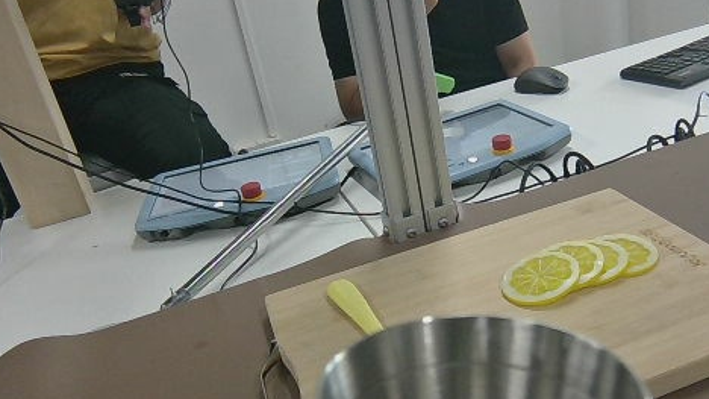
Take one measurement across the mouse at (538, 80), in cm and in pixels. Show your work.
True size ≈ 9.5 cm
Edge pixels: (515, 80), (567, 80)
Apparent size = 567 - 515 = 52 px
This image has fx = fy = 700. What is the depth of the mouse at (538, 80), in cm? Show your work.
Distance = focal length · true size / apparent size = 700 · 9.5 / 52 = 127.9 cm
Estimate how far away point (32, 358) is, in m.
0.574
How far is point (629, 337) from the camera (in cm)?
45.4
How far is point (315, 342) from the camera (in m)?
0.502
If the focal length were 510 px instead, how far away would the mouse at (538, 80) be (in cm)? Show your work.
Distance = focal length · true size / apparent size = 510 · 9.5 / 52 = 93.2 cm
